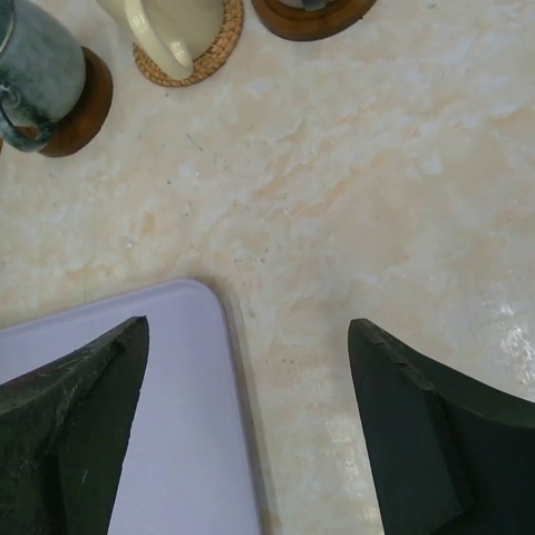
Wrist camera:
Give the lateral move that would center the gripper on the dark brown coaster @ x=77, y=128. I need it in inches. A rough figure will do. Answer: left: 6 in
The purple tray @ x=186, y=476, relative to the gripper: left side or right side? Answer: left
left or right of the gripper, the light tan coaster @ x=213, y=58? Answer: left
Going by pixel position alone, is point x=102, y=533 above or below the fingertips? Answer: below
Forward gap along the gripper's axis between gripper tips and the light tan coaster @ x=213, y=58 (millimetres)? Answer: about 287 mm
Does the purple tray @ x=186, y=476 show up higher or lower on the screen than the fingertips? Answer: lower
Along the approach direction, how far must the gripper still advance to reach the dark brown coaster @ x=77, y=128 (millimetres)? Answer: about 272 mm
